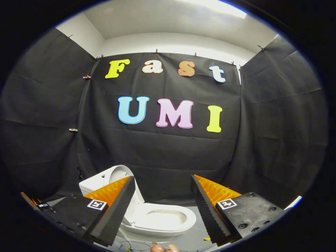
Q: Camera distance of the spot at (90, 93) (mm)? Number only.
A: 1072
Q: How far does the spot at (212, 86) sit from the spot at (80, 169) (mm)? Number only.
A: 1829
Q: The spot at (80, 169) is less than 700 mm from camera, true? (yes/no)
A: no
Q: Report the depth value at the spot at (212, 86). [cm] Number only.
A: 112
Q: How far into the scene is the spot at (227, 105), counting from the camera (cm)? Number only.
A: 108
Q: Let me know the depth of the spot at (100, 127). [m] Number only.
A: 1.00
